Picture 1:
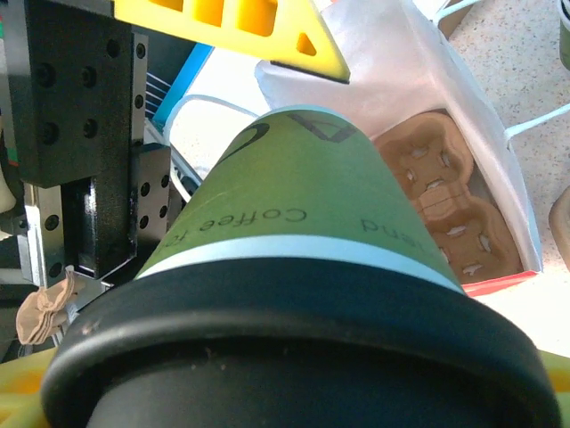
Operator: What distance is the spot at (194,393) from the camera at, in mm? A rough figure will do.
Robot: 44 millimetres
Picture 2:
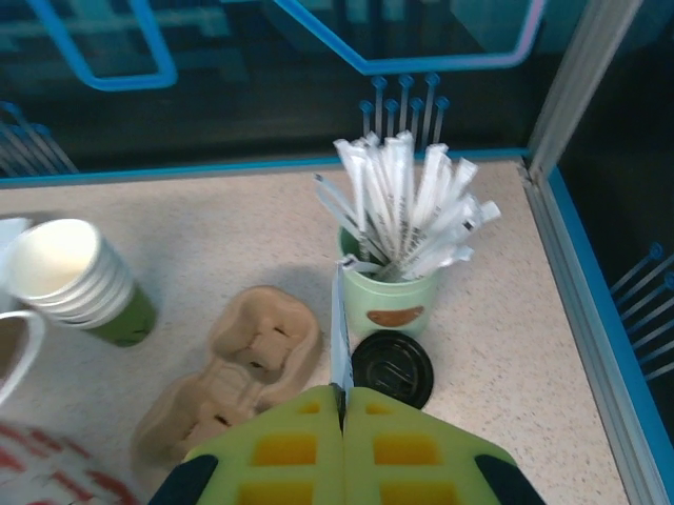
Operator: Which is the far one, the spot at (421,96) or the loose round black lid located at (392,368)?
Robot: The spot at (421,96)
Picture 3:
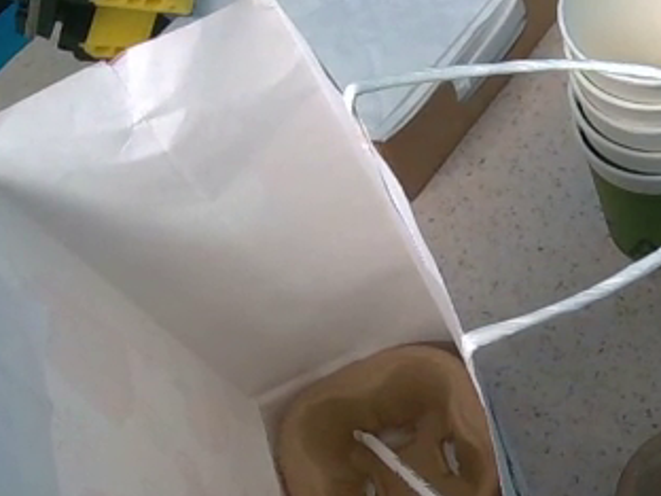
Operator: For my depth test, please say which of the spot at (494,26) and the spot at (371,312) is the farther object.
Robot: The spot at (494,26)
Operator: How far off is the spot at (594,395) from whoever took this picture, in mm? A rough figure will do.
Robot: 424 millimetres
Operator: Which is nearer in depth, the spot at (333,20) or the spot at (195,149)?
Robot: The spot at (195,149)
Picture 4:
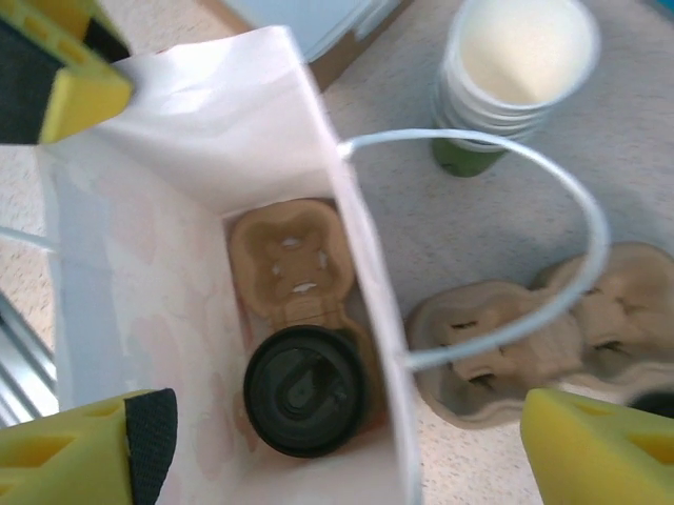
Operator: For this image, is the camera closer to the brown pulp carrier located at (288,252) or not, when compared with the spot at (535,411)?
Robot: Nope
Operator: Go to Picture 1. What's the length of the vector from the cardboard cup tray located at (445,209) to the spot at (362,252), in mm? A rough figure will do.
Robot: 371 millimetres
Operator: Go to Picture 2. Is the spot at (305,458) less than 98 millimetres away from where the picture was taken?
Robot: Yep
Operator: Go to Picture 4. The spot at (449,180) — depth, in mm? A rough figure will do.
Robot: 421 millimetres
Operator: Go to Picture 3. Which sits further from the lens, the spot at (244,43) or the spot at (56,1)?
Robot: The spot at (56,1)
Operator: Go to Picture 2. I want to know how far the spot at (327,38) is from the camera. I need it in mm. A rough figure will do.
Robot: 519 millimetres
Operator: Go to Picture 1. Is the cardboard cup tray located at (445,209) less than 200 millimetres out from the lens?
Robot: Nope
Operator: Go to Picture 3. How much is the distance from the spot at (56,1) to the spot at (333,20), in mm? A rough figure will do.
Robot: 172 millimetres
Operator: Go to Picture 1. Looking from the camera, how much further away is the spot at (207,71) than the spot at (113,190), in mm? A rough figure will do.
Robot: 568 millimetres
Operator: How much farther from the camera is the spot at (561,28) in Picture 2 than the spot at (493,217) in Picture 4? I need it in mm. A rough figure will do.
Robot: 96 millimetres
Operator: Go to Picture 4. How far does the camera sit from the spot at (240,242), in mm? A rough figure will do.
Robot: 378 millimetres
